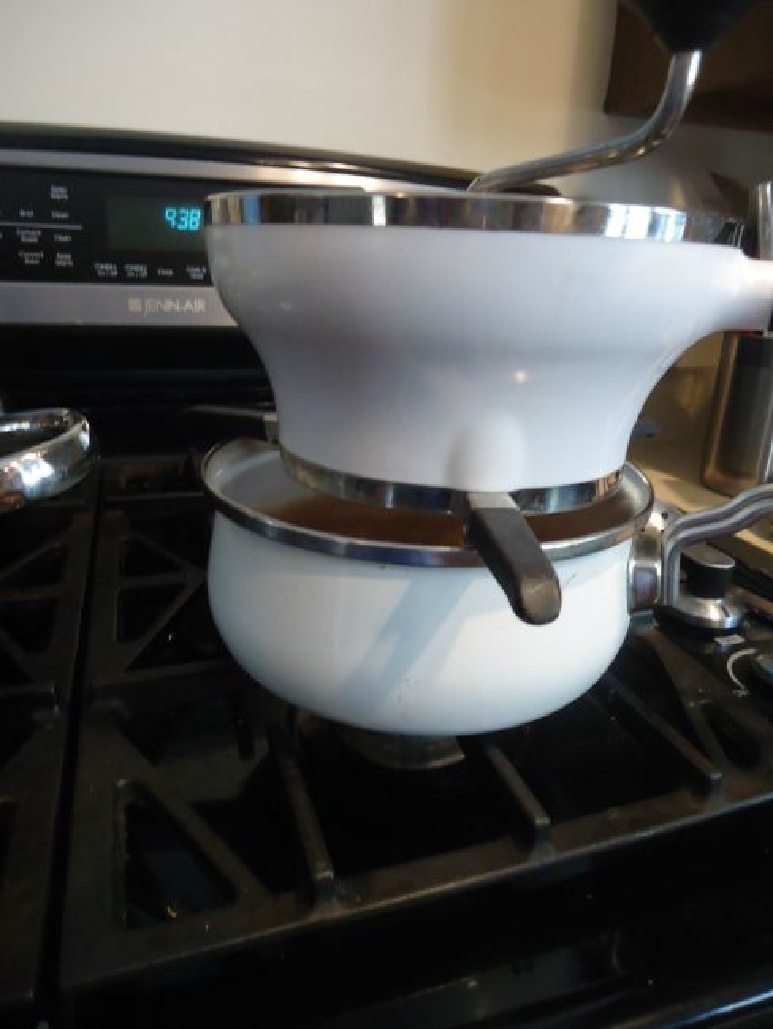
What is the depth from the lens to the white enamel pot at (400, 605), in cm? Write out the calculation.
Opposite edges: (206, 577), (628, 608)
Real span parallel to the image plane: about 15.9 cm
Apparent span = sqrt((628 - 206)^2 + (608 - 577)^2) = 423 px
Focal length: about 780 px
Distance from the camera = focal length * real span / apparent span = 780 * 15.9 / 423 = 29.3 cm
